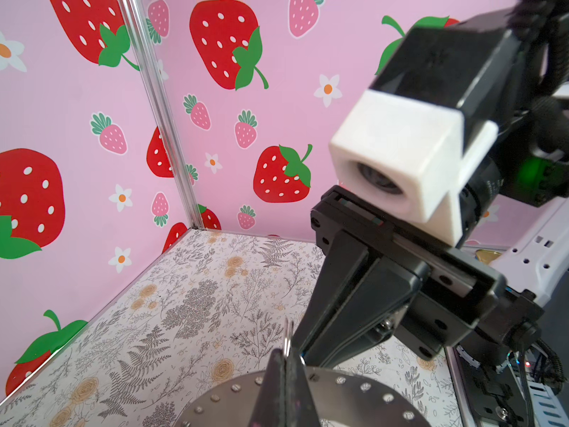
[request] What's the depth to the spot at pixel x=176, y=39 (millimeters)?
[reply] 613
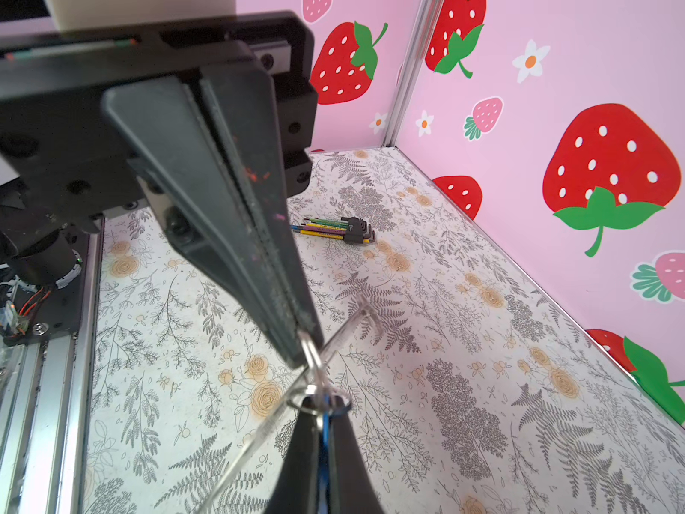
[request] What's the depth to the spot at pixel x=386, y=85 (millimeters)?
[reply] 779
